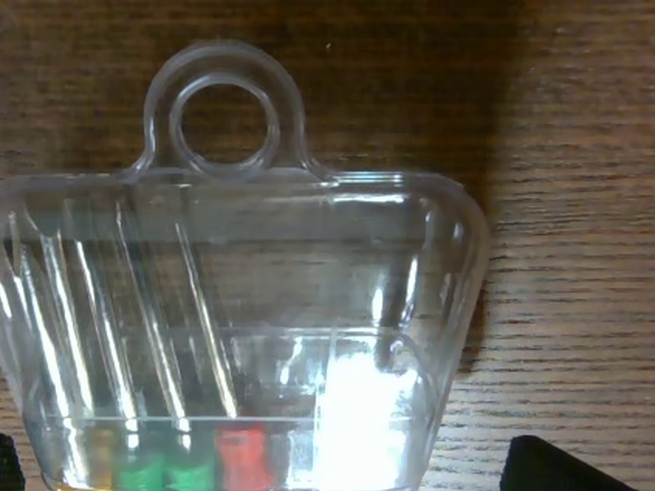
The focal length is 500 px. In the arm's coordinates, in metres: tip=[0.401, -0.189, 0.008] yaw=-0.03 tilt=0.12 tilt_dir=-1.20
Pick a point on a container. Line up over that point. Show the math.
Container: pixel (226, 302)
Where the gripper would land: (256, 428)
Gap right in the image: about -0.006 m
Gap up in the image: about 0.028 m
Image right, in the arm's axes = (cos(yaw), sin(yaw)) = (cos(-0.03), sin(-0.03)) = (1.000, -0.030)
Image up, in the arm's axes = (-sin(yaw), cos(yaw)) = (0.030, 1.000)
Move = gap right * image right + gap up * image up = -0.006 * (1.000, -0.030) + 0.028 * (0.030, 1.000) = (-0.005, 0.028) m
New position = tip + move = (0.401, -0.189) + (-0.005, 0.028) = (0.396, -0.161) m
Distance to move = sqrt((-0.005)^2 + 0.028^2) = 0.028 m
Lined up before the move (within 0.02 m)? 0.028 >= 0.02, so no
